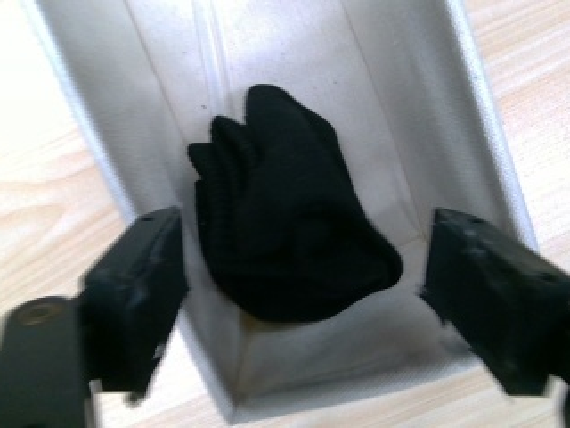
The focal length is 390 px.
Operator: Tell me how far into the scene pixel (11, 127) sits, measured from the camera. I need it in meters. Roughly is fine. Digits only.
Robot: 0.21
Operator: Tell me if pixel (22, 116) is farther away than pixel (141, 304).
Robot: yep
Operator: Can you estimate how far pixel (11, 127) is from pixel (141, 304) (meters)? Roughly is fine. Digits only.
Robot: 0.20
